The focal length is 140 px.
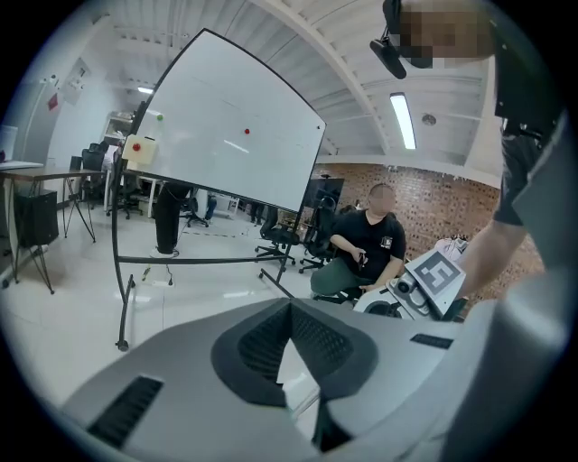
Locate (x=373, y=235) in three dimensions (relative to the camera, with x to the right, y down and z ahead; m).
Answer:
(0.776, 0.080, 1.174)

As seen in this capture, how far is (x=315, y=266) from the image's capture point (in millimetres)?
2586

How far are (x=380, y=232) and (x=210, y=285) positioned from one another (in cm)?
178.5

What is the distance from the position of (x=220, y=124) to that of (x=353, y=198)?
4022mm

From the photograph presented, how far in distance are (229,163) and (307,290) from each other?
186.0 cm

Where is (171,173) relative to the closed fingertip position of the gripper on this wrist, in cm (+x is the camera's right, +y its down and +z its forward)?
(-67.3, -35.3, 47.2)

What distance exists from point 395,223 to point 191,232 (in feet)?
10.56

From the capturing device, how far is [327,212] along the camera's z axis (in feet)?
7.38

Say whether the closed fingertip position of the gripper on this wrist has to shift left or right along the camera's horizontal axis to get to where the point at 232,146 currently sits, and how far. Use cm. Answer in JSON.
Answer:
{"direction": "left", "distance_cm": 39.3}

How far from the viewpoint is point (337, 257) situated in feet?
4.51

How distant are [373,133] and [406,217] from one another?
2444mm

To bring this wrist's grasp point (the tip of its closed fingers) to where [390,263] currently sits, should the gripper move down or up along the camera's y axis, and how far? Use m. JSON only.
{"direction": "down", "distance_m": 0.288}

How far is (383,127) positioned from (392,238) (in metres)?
3.27

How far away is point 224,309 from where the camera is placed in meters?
1.04

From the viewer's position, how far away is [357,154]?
3.96 metres

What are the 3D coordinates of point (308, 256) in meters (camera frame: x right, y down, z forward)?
(0.438, 0.745, 3.406)

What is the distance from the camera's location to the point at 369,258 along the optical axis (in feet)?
3.79

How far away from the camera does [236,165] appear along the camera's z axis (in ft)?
2.75

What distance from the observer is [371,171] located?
3561 millimetres

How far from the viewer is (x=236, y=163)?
0.84 m

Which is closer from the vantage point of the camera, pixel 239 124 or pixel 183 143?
pixel 183 143

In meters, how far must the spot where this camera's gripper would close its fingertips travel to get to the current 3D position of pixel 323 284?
1.32

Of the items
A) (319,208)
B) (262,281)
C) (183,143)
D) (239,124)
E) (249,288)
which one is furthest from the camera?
(319,208)

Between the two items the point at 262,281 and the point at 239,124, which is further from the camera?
the point at 262,281

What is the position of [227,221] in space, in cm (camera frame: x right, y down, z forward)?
(-204.9, -19.3, 412.2)

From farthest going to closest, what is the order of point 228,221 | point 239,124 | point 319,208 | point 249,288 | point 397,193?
point 228,221 → point 397,193 → point 319,208 → point 249,288 → point 239,124

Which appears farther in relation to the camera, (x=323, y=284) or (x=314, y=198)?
(x=314, y=198)
